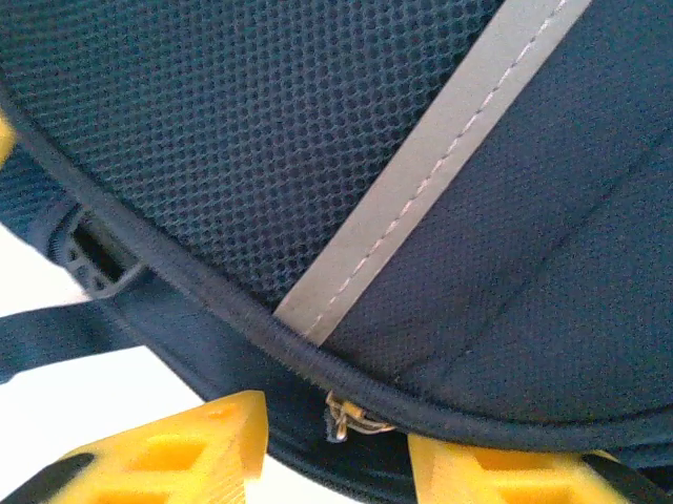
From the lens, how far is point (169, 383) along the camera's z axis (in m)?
0.173

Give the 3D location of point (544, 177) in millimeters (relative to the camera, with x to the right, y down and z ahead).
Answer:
(34, -13, 69)

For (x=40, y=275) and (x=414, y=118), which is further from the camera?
(x=40, y=275)

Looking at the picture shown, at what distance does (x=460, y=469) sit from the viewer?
6.1 centimetres

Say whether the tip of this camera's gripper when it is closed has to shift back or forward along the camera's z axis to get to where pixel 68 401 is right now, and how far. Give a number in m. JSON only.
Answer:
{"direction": "forward", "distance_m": 0.092}

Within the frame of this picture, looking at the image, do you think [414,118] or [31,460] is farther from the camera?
[31,460]

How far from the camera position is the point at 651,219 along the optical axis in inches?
2.68

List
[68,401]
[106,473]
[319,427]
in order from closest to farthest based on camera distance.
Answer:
[106,473] → [319,427] → [68,401]

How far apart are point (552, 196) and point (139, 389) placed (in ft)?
0.573

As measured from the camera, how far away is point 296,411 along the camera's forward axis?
0.326ft

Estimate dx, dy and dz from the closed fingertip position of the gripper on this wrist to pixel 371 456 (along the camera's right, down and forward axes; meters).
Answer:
(0.008, 0.011, 0.002)

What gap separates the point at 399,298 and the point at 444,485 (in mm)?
31

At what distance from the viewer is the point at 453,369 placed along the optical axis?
0.075 metres

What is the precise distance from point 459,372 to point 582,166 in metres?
0.041

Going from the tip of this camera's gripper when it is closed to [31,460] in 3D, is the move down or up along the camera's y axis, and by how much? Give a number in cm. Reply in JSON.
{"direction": "down", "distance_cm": 5.9}

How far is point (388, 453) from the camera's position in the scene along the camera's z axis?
95 mm

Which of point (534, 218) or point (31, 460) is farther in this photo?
point (31, 460)

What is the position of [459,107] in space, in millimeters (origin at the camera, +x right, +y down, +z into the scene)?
(20, -25, 69)

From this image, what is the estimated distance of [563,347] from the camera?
0.071 meters

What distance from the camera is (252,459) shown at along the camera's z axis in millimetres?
82

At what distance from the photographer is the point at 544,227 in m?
0.070

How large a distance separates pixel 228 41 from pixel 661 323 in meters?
0.090

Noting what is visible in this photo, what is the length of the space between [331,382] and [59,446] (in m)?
0.181

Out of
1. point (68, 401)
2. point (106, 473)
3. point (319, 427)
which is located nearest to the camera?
point (106, 473)

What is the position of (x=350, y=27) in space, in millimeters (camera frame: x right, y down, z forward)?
(2, -39, 71)

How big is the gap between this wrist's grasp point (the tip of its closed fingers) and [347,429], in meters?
0.005
